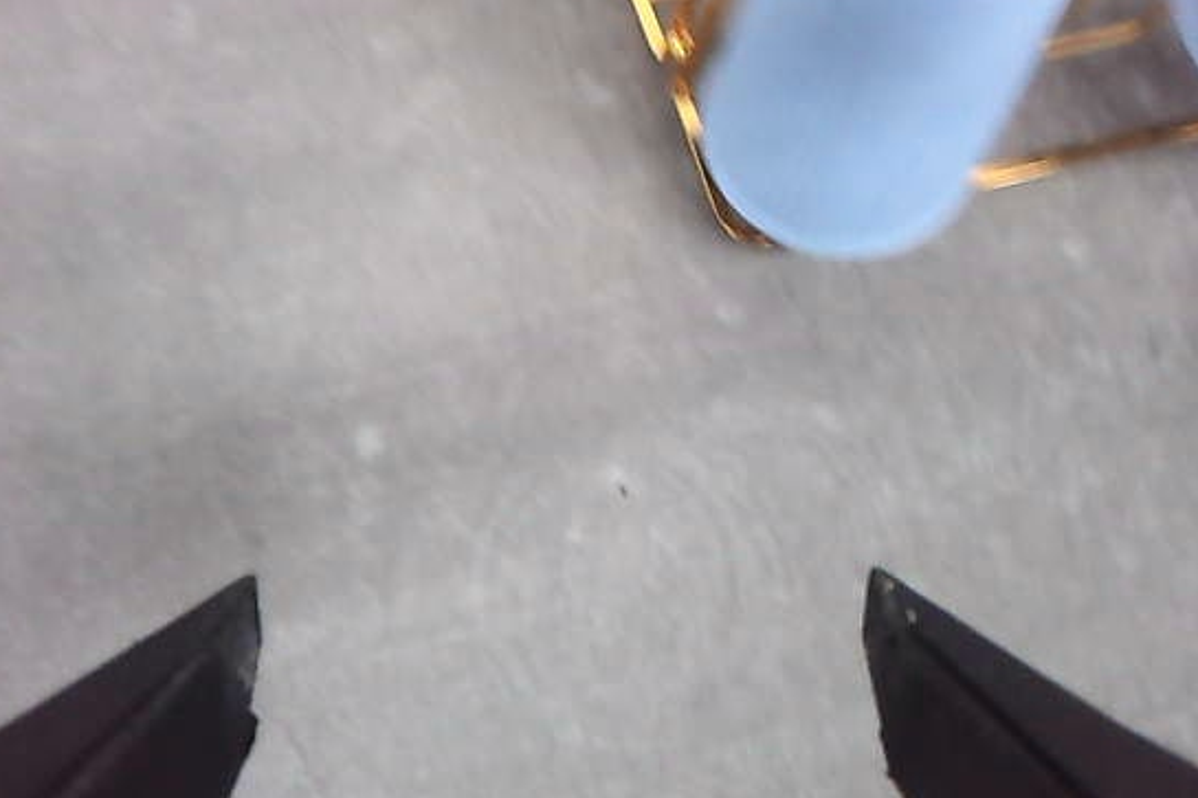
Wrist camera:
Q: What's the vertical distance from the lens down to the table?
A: 0.307 m
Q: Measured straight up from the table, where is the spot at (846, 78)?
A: 0.107 m
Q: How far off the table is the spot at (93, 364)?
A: 0.000 m
